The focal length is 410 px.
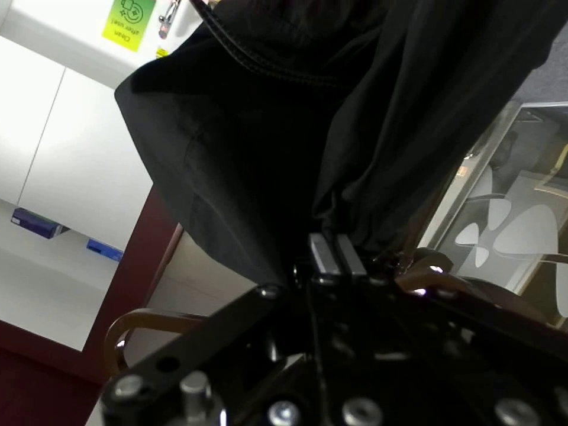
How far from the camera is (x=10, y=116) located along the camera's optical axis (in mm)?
1836

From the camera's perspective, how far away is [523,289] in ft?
11.291

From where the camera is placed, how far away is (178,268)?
316.8 centimetres

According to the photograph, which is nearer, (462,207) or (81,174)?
(81,174)

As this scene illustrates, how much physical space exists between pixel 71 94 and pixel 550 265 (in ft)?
11.572

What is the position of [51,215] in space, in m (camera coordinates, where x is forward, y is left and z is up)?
(1.954, 1.171, -0.014)

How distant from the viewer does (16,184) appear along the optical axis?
1.908 m

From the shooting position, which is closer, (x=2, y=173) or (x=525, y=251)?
(x=2, y=173)

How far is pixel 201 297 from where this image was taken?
3.214 metres

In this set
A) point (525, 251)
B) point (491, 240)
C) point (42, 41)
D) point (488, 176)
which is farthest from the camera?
point (488, 176)

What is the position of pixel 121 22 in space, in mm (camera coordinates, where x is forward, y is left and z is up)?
(2047, 847, 995)

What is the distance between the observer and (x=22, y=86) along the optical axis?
1.808 metres

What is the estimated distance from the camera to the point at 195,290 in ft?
10.510

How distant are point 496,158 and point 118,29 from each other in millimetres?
4009

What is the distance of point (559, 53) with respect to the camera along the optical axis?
120.40 inches

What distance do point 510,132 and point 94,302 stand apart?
439.3 centimetres

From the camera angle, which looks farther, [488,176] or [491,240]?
[488,176]

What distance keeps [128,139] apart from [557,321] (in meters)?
3.135

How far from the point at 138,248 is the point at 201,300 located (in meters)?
1.554

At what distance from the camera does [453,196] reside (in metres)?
4.909

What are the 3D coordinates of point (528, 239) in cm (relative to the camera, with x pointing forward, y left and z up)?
(363.7, -206.8, -22.5)

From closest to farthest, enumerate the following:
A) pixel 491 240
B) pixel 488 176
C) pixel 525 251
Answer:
pixel 525 251 < pixel 491 240 < pixel 488 176

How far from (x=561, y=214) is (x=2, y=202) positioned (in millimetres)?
4050
